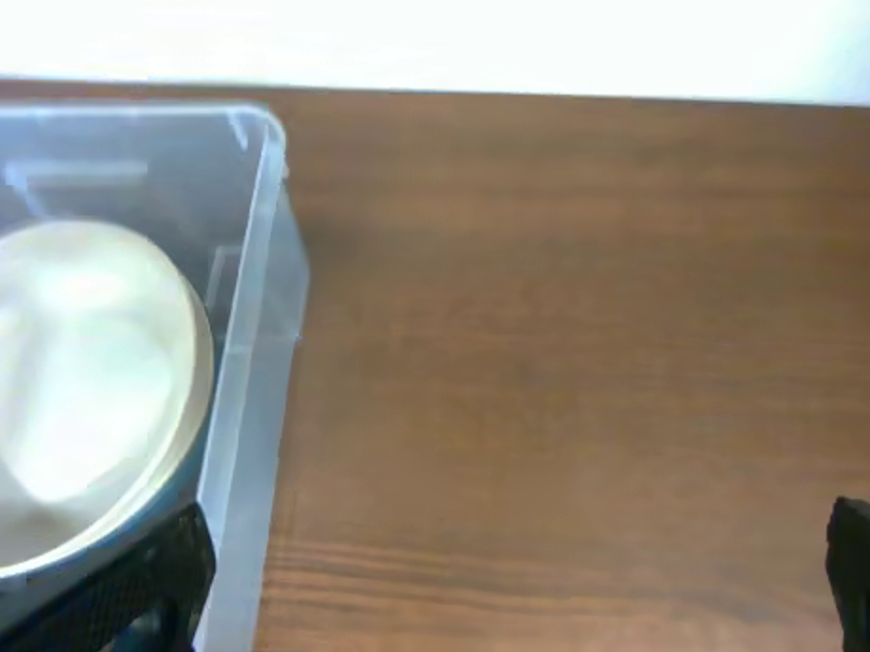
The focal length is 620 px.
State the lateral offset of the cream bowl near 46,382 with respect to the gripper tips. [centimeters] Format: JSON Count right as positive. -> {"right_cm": -30.1}
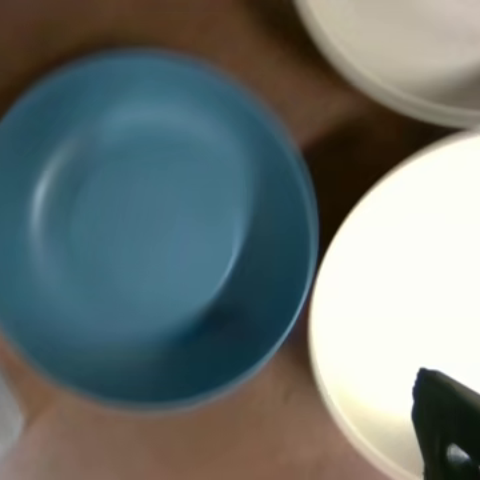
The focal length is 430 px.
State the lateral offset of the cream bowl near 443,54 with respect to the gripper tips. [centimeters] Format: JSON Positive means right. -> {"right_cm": 15.0}
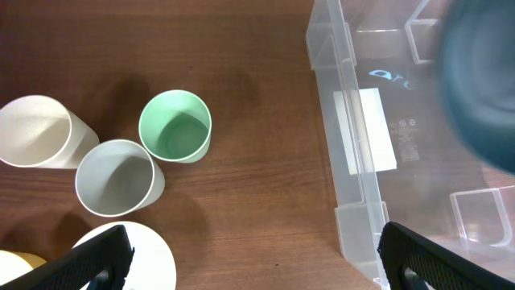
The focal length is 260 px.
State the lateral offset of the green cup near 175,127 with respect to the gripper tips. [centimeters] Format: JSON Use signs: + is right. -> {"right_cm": -11.3}
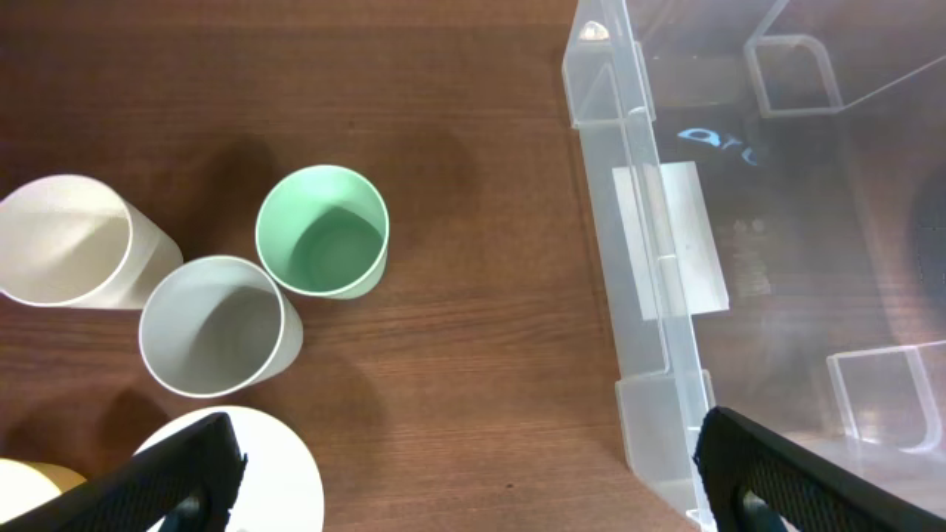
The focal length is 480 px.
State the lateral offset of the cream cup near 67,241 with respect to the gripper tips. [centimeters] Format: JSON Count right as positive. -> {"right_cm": -26.0}
